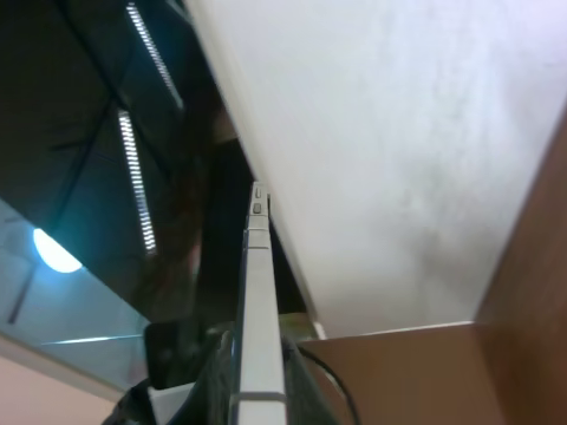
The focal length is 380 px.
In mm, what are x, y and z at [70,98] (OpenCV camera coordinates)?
(-279, -150, 486)

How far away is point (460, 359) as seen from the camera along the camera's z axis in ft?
2.945

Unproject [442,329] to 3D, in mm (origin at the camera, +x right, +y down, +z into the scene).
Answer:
(385, 285, 948)

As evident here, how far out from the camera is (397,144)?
0.504 m

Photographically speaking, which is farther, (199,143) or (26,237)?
(26,237)

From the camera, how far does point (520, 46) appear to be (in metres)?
0.400

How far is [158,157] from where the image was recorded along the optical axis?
56.5cm

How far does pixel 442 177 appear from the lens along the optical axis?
554 millimetres

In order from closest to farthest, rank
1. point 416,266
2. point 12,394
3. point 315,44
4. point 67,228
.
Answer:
point 315,44, point 67,228, point 416,266, point 12,394

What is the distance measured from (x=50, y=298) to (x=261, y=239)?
0.941 m

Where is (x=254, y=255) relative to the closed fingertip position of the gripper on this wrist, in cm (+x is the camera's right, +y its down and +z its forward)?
(-0.3, -2.3, 0.6)

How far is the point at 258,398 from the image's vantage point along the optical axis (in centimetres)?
6.3

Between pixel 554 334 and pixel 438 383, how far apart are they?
0.372 meters

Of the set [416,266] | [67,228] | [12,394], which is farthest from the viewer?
[12,394]

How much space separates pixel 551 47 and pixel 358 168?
0.242 metres

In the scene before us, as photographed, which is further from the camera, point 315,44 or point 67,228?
point 67,228

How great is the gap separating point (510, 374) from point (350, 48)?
693 millimetres

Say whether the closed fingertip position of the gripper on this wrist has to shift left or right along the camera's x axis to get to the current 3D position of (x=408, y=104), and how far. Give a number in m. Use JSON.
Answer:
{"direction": "right", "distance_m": 0.150}

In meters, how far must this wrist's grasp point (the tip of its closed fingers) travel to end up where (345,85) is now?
0.389

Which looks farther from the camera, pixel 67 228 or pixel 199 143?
pixel 67 228

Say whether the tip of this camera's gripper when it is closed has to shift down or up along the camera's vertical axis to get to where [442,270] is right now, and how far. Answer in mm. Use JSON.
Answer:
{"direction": "down", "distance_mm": 79}

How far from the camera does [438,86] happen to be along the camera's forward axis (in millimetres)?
436

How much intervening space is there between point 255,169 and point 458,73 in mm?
270

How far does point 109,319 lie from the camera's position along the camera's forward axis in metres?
0.957

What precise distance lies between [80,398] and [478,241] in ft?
3.601

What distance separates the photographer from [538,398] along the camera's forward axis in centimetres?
64.5

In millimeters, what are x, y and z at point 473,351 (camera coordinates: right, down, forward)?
(439, 322, 907)
